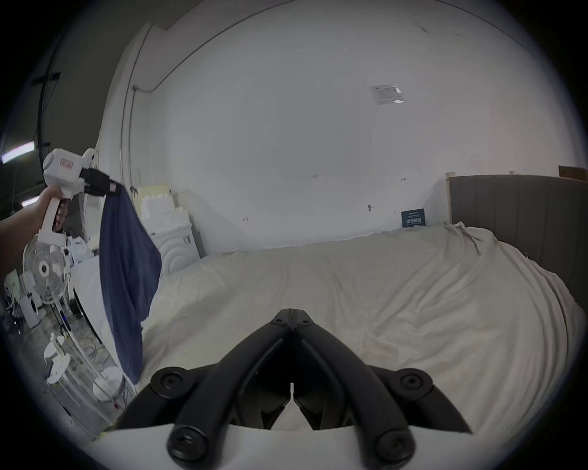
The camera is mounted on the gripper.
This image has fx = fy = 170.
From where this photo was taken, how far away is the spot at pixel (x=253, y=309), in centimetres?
roughly 54 cm
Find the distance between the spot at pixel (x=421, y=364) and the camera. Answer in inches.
roughly 8 in
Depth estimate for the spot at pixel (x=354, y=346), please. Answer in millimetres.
roughly 307 mm
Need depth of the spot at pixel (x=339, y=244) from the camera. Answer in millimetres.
roughly 1013 mm
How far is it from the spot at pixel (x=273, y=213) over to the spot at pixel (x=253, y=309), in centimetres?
roughly 90 cm
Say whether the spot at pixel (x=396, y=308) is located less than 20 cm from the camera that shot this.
no
